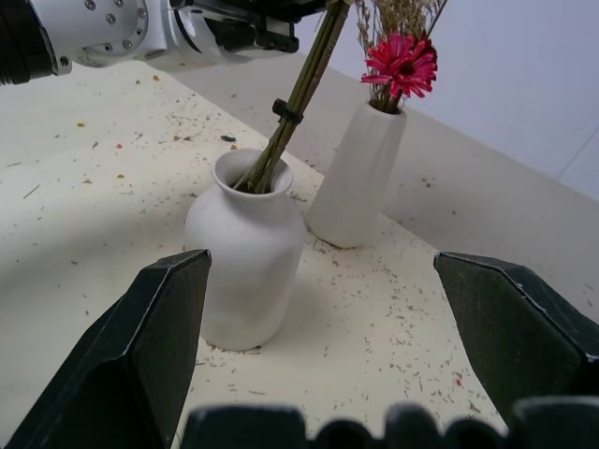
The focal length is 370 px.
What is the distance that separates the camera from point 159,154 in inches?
17.72

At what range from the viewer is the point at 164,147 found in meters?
0.465

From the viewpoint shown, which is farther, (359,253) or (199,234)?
(359,253)

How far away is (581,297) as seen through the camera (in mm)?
430

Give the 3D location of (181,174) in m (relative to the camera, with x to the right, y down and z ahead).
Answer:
(-0.134, -0.058, 0.431)

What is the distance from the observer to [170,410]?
0.071 m

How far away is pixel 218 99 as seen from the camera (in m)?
0.610

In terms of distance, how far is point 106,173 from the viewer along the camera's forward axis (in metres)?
0.400

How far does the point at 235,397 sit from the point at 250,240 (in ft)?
0.383

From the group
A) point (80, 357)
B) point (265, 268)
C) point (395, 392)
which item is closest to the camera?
point (80, 357)

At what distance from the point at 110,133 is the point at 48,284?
0.796ft

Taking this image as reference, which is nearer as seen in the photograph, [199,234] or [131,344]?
[131,344]

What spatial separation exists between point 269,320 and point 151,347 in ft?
0.677

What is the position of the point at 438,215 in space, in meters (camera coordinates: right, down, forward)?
(0.191, -0.012, 0.495)

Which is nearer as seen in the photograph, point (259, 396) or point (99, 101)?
point (259, 396)

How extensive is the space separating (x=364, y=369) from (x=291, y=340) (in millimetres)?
63

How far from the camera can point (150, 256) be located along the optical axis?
1.078 ft

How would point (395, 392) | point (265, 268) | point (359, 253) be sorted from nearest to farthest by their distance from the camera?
point (265, 268)
point (395, 392)
point (359, 253)

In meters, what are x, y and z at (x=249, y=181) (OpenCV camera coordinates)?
(-0.029, -0.026, 0.231)

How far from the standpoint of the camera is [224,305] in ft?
0.809

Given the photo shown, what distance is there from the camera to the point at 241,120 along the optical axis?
0.571 m

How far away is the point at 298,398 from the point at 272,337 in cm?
5.2

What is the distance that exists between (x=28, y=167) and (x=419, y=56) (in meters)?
0.393
